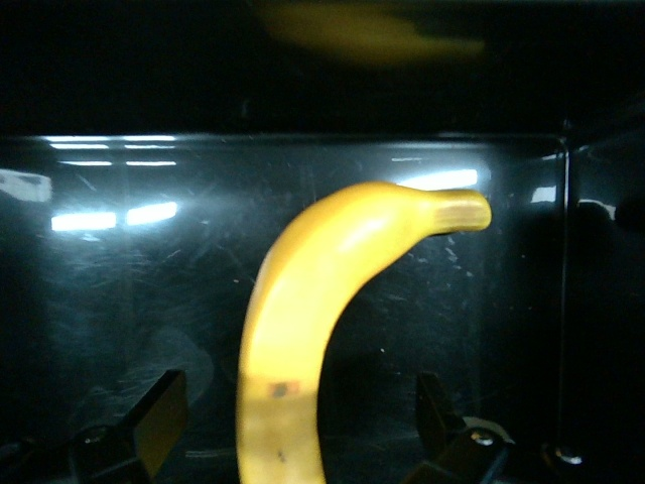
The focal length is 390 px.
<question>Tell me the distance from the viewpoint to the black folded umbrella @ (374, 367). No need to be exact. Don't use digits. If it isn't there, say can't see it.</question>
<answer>can't see it</answer>
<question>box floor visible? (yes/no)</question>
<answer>yes</answer>
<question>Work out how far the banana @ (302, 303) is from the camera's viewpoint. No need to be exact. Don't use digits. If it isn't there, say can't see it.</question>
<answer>fourteen centimetres</answer>
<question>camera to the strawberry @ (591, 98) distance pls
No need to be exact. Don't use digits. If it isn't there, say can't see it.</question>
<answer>can't see it</answer>
